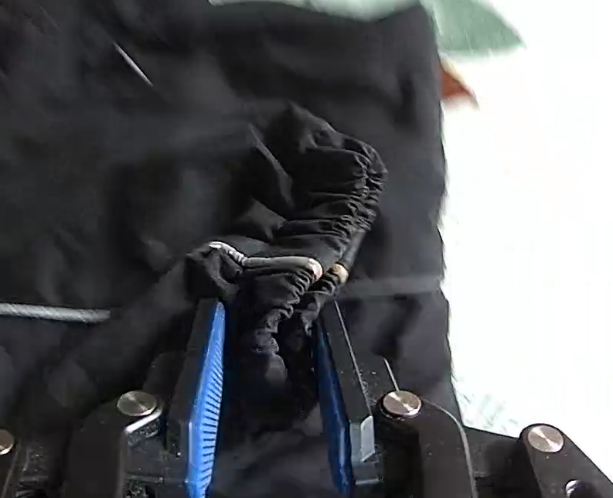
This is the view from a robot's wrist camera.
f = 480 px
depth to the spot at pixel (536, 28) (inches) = 10.1
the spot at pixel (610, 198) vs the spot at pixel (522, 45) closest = spot at pixel (610, 198)
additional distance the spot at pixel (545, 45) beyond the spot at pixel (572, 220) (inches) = 1.3
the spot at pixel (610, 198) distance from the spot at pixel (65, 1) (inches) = 14.2
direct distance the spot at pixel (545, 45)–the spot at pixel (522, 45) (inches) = 0.6
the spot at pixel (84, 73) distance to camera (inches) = 10.0
